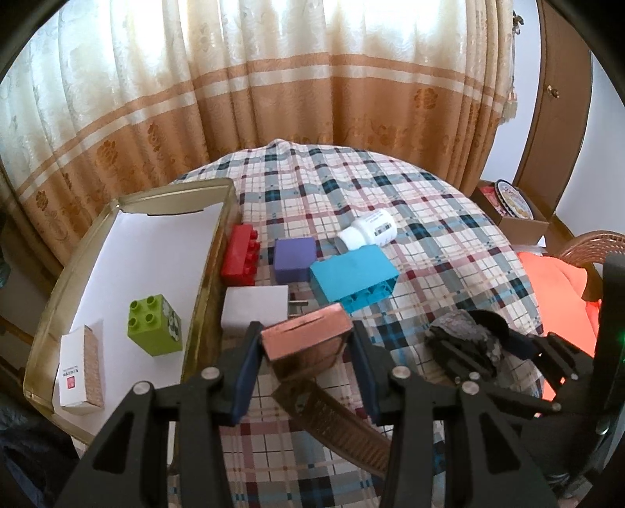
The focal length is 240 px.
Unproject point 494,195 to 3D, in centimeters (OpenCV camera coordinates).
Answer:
(79.0, -30.0, 73.4)

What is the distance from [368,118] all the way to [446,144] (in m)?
0.257

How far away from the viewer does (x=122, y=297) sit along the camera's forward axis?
19.7 centimetres

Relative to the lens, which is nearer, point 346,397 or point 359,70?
point 346,397

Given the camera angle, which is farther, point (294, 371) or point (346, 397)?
point (346, 397)

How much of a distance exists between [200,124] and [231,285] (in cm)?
49.7

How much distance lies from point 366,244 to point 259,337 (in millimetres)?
144

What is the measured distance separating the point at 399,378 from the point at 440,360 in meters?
0.104

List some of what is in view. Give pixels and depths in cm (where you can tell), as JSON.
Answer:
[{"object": "gold tray", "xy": [117, 219], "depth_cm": 26.0}, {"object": "plaid cloth", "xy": [430, 242], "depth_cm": 23.5}, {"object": "comb", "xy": [344, 424], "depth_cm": 10.8}, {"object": "green block", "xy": [155, 329], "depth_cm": 13.9}, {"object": "white cube", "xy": [254, 309], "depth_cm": 17.8}, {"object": "small box", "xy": [80, 371]}]

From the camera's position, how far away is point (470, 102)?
1.473 feet

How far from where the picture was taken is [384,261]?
189mm

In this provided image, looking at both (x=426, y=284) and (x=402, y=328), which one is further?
(x=426, y=284)

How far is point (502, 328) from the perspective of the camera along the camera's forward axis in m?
0.130

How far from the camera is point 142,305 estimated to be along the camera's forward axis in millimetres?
151

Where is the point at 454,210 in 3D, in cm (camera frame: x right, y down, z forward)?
(19.7, -7.6, 26.5)

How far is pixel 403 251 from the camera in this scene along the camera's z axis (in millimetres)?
234

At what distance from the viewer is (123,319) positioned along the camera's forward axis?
0.592 ft

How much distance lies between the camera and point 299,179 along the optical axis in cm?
32.4
